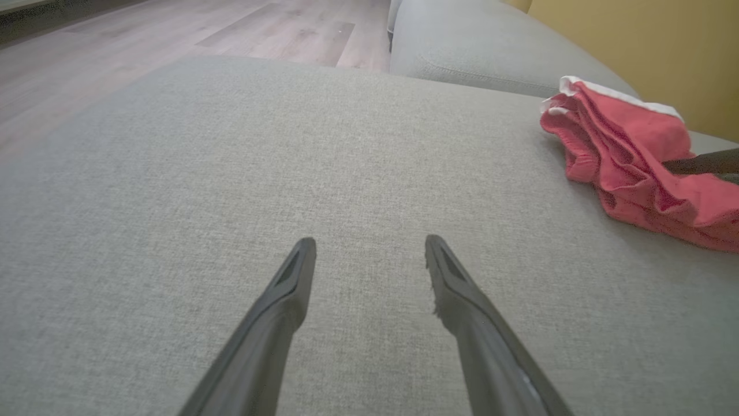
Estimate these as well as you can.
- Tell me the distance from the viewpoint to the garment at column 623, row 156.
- 19.7 cm
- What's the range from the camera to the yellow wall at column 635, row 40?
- 71.0 cm
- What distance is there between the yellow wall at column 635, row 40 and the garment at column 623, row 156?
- 85.8 cm
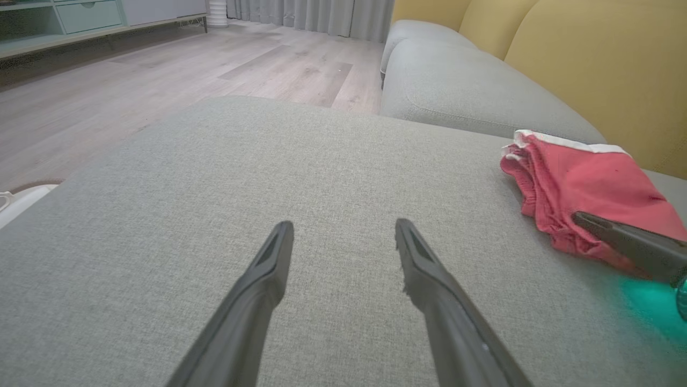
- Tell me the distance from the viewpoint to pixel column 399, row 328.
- 17.5 cm
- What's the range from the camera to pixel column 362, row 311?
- 18.0 cm
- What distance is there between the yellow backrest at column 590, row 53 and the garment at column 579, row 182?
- 94.5 cm
